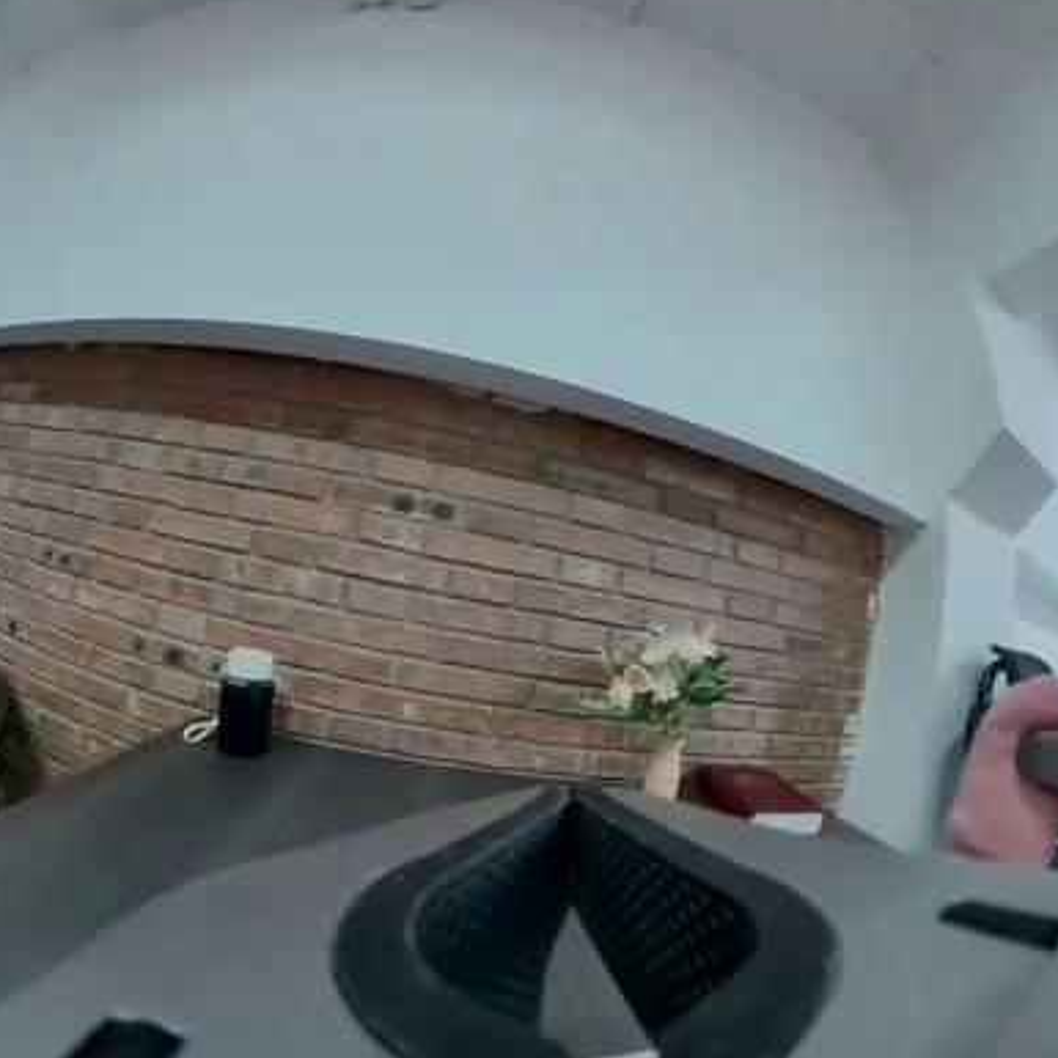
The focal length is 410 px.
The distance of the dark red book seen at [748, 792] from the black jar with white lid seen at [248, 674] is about 849 millimeters.
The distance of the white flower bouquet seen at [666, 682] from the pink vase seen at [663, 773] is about 183 millimeters.
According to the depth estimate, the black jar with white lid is 521 millimeters from the camera.
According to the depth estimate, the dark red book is 660 millimeters from the camera.
